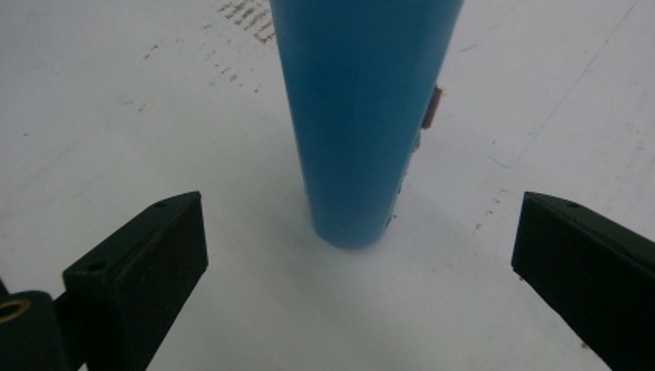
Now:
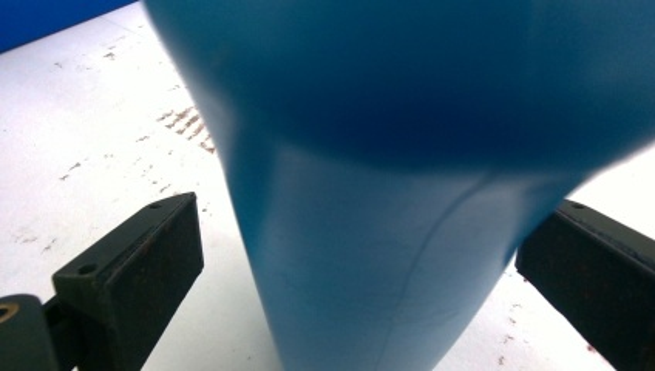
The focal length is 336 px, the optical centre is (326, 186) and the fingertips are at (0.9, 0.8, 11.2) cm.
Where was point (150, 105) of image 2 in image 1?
out of view
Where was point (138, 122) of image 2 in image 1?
[202, 12]
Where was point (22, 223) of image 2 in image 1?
[120, 89]
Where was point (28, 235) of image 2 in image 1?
[126, 99]
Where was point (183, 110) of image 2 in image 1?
[239, 3]
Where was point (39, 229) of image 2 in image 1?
[133, 95]
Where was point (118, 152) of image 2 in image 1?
[186, 37]
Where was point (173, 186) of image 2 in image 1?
[232, 70]
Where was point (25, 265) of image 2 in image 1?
[126, 119]
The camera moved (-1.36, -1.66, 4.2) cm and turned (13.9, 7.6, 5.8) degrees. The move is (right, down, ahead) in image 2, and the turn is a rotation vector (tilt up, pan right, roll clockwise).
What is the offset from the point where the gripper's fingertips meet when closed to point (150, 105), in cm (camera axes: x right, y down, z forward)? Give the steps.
Same point in image 1: out of view, so can't triangulate
Depth by eye ~ 26.3 cm
Right of the camera = (x - centre x) * depth / focal length = (150 - 326) * 26.3 / 336 = -13.8 cm
Down from the camera = (y - centre y) * depth / focal length = (105 - 186) * 26.3 / 336 = -6.3 cm
Offset = (right, down, depth) - fingertips = (-13.8, -6.3, 26.3) - (0.9, 0.8, 11.2) = (-14.7, -7.1, 15.1) cm
Between the fingers? no
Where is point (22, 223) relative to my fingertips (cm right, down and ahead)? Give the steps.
Same point in image 1: (120, 89)
Lens distortion: small
Without the rotation = (120, 89) rotated by (-13.9, -7.6, -5.8) degrees = (56, 193)
Parallax in x = 56 - 22 = 34 px
Pixels from centre = 56 - 326 = -270 px
Depth = (focal length * move right - pixels from centre * move ahead) / parallax = (336 * (-1.36) - (-270) * 4.2) / 34 = (-456.96 - (-1134)) / 34 = 677.04 / 34 = 19.9 cm
Right of the camera ~ -18.2 cm
Down from the camera ~ 2.2 cm
Offset = (right, down, depth) - fingertips = (-18.2, 2.2, 19.9) - (0.9, 0.8, 11.2) = (-19.1, 1.4, 8.7) cm
Between the fingers? no
